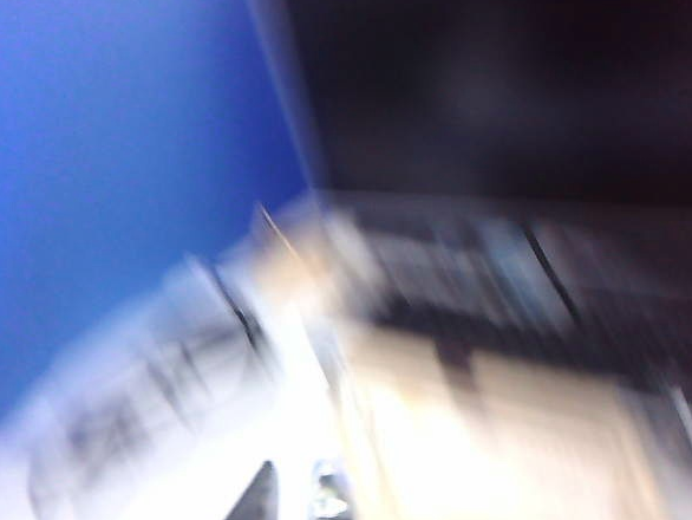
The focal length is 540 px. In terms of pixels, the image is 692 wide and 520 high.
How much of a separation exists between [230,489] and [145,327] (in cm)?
26.8

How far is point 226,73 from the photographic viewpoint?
0.64m

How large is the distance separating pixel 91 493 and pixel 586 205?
18.65 inches

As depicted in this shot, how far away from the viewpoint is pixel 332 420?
480mm

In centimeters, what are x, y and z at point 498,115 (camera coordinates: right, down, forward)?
(9.9, -9.3, 34.7)

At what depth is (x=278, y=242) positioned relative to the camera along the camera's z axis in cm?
74.7

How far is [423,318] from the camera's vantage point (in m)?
0.53

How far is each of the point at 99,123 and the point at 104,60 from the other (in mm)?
61

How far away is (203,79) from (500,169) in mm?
398

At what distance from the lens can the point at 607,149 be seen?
319mm

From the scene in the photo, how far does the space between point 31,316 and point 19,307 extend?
0.01 m

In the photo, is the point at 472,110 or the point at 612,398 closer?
the point at 472,110

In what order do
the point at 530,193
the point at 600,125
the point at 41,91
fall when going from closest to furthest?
the point at 600,125
the point at 530,193
the point at 41,91

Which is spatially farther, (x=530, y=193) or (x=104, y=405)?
(x=104, y=405)

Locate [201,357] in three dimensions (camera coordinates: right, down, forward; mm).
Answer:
(-160, 108, 597)

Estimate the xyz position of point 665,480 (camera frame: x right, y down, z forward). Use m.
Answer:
(0.211, 0.146, 0.357)

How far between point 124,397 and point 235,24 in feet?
1.45

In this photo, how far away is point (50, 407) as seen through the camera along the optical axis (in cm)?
57.9

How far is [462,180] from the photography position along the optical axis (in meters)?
0.39

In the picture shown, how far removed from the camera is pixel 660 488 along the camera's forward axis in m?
0.35

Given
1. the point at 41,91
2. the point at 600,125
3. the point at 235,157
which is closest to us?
the point at 600,125

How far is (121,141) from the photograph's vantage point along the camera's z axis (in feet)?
1.87

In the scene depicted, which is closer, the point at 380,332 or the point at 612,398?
the point at 612,398
